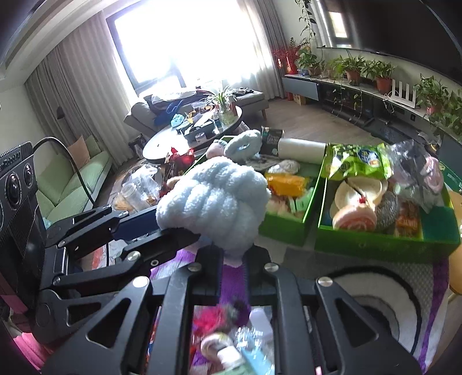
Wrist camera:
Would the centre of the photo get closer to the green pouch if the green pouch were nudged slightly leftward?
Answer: Yes
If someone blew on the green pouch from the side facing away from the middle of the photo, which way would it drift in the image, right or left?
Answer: Left
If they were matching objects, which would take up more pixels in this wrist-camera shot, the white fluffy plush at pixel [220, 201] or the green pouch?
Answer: The white fluffy plush
